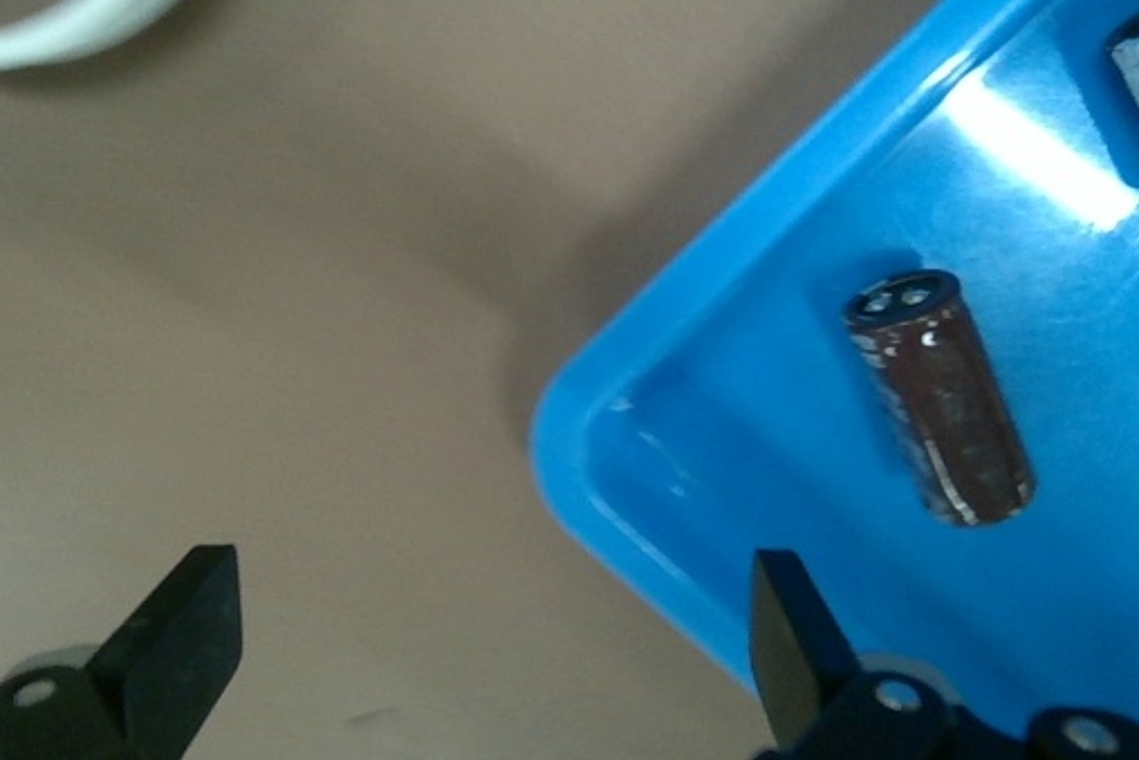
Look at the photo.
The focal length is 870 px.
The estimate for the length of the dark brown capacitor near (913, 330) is 0.07 meters.
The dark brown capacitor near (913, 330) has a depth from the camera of 0.21 meters.
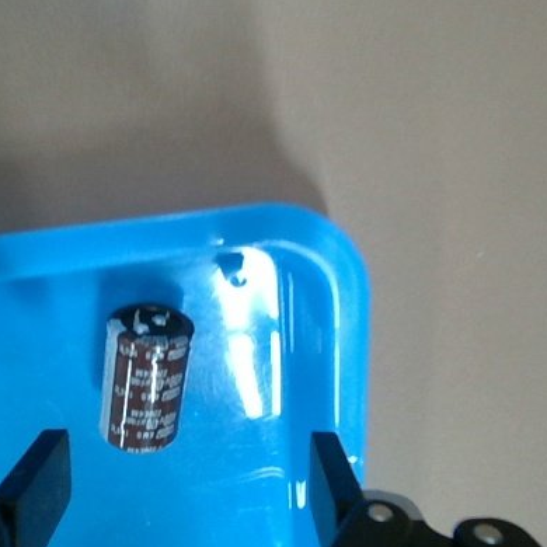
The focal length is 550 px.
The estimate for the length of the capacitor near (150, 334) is 0.05 meters.
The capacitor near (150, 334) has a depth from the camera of 0.18 meters.
